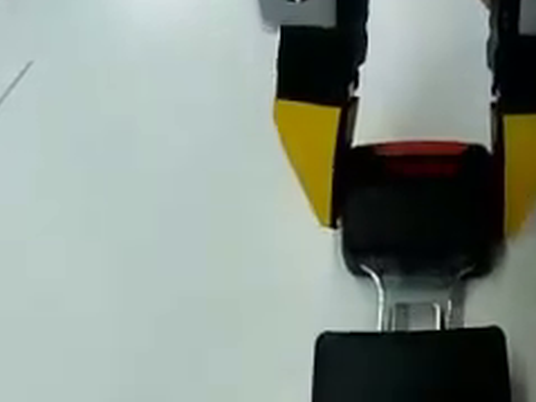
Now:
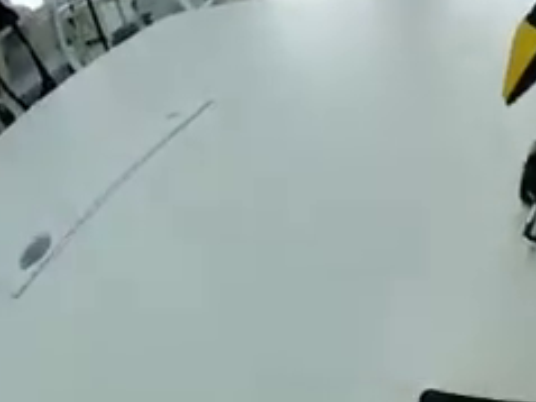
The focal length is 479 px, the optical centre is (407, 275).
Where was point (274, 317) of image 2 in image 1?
[111, 292]
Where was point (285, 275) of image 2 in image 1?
[117, 233]
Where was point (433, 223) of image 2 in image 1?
hidden
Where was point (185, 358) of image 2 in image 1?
[27, 374]
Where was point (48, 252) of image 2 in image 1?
out of view
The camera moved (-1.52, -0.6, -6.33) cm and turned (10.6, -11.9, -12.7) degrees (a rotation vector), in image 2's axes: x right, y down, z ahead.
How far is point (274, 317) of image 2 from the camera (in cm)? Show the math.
In image 1: (111, 292)
Lens distortion: too large to triangulate
Depth ~ 25.7 cm
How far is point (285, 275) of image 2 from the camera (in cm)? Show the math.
In image 1: (117, 233)
Lens distortion: too large to triangulate
Depth ~ 27.8 cm
